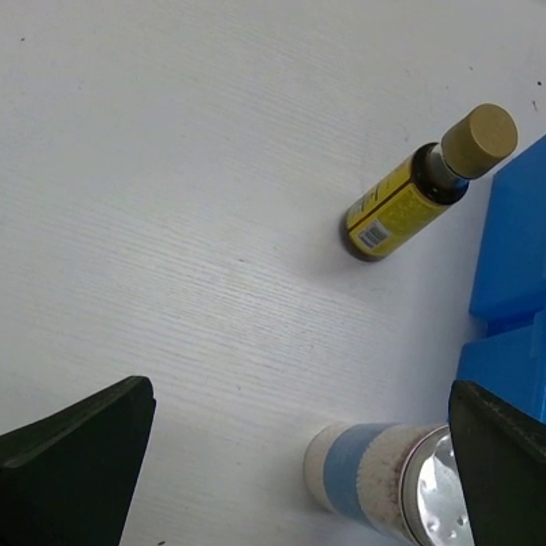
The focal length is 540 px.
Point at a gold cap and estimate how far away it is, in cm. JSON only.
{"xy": [482, 139], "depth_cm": 25.2}
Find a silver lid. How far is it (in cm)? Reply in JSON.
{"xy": [433, 505], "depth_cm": 21.4}
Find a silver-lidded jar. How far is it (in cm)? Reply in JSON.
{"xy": [386, 476], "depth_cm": 23.6}
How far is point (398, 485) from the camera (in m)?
0.225
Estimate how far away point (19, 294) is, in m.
0.315
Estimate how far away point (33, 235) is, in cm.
32.2
